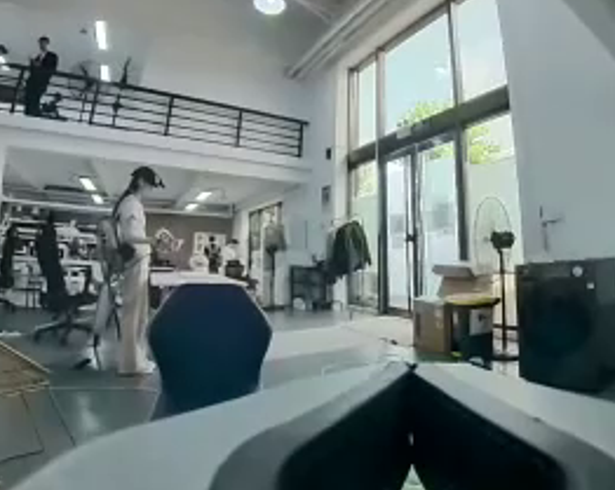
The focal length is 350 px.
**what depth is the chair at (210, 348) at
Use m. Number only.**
1.38

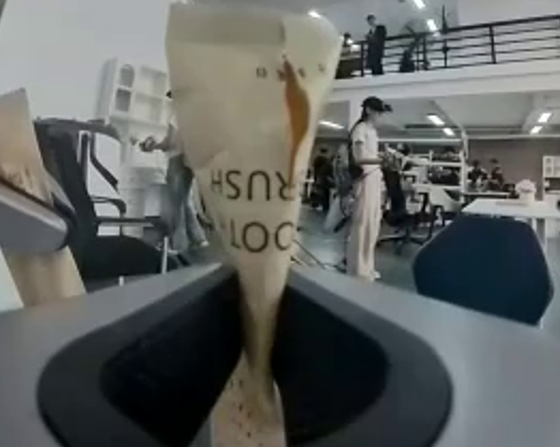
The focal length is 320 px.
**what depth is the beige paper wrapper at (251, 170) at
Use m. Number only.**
0.10

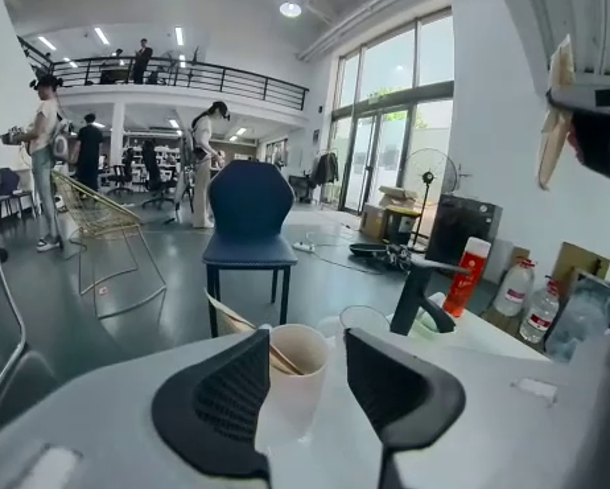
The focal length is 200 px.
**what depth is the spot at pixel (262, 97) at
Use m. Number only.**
4.89

